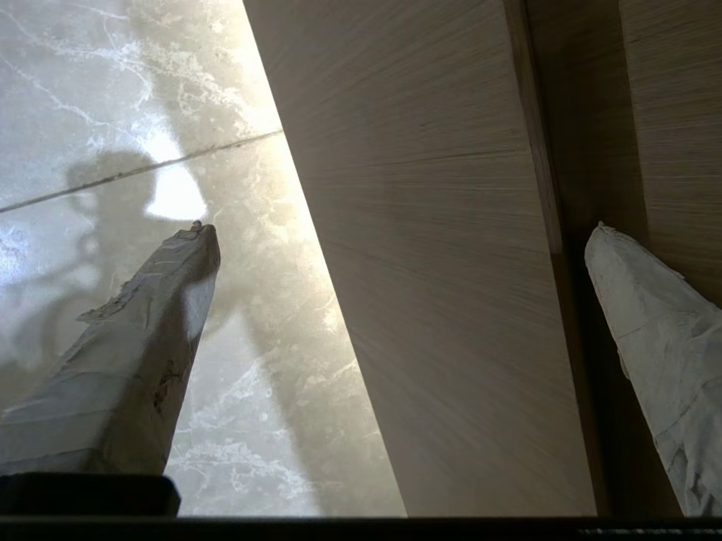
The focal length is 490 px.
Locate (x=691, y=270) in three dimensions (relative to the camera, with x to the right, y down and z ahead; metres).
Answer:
(0.071, 0.000, 0.103)

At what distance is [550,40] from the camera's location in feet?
0.392

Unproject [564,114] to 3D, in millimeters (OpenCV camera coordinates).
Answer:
(53, -40, 124)

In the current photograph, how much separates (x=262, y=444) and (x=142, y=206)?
0.323 metres

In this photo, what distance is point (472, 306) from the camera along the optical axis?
0.590 ft

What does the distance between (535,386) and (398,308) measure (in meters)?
0.098

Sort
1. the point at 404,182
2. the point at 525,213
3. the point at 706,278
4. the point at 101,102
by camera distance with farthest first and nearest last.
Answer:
the point at 101,102 → the point at 404,182 → the point at 525,213 → the point at 706,278

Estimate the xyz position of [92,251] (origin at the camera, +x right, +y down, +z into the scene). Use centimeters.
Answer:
(-28.5, -2.0, 51.4)

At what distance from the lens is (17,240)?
488 millimetres

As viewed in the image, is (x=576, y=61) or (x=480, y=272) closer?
(x=576, y=61)

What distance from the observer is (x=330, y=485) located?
659 mm

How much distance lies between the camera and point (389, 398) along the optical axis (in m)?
0.342

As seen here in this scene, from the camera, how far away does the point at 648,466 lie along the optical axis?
15.2cm

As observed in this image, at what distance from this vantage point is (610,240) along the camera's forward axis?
115mm

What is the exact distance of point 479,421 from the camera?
0.696 feet

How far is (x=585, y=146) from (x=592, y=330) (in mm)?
59

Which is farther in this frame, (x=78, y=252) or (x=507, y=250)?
(x=78, y=252)

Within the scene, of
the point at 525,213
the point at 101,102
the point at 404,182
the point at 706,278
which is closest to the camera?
the point at 706,278

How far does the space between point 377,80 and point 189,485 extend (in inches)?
22.52

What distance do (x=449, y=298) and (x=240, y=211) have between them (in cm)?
41.6

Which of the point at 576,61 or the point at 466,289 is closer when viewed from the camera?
the point at 576,61

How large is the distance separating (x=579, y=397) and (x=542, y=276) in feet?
0.137

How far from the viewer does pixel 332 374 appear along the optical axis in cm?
63.1
